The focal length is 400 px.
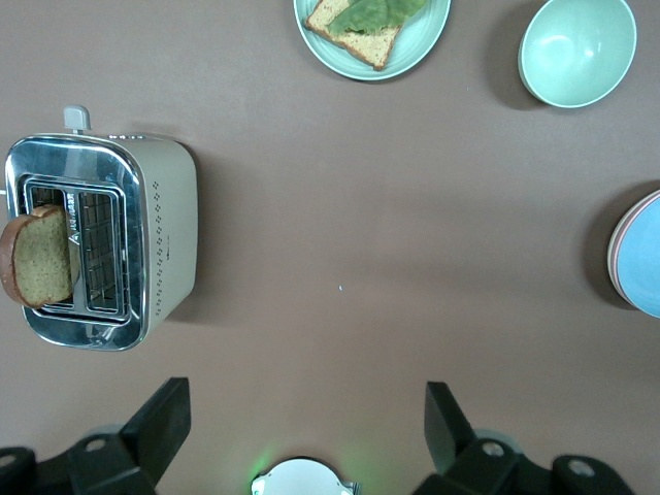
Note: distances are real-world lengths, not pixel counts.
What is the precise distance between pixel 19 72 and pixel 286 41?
380 mm

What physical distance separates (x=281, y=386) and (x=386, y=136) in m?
0.44

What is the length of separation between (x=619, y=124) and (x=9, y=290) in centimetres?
77.5

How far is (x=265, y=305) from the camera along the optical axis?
2.112 feet

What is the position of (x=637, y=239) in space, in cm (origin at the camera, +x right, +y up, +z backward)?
(42.6, 1.7, -55.4)

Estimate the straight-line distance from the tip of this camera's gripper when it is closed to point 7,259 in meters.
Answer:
0.39

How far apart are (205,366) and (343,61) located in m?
0.53

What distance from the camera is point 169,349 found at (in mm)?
671

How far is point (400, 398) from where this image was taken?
2.230 feet

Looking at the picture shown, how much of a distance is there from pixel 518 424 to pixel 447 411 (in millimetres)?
675

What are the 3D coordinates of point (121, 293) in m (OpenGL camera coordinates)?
(-0.250, -0.049, -0.468)

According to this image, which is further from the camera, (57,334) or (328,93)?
(328,93)

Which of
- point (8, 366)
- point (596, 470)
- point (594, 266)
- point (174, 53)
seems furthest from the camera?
point (8, 366)

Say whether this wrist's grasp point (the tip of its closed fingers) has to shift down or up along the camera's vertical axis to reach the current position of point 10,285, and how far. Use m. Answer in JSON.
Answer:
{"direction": "up", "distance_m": 0.028}

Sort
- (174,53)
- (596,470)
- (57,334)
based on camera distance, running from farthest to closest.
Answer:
(174,53)
(57,334)
(596,470)

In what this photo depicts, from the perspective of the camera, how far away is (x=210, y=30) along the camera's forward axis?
0.54 meters

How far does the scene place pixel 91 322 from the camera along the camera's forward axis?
0.47 meters

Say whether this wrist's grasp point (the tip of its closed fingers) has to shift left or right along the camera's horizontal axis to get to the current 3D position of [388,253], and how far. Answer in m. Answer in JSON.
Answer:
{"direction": "right", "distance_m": 0.095}

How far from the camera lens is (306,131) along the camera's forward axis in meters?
0.57

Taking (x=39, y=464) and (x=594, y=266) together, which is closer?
(x=39, y=464)

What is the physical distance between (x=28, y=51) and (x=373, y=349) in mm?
665

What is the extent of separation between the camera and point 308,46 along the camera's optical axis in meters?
0.51

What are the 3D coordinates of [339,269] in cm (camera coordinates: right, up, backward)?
(1.0, -2.8, -62.3)

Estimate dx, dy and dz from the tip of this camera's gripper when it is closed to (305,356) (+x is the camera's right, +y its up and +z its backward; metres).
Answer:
(-0.035, -0.112, -0.501)

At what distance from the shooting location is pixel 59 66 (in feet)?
1.82

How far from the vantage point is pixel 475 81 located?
0.54 metres

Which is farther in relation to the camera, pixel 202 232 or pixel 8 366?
pixel 8 366
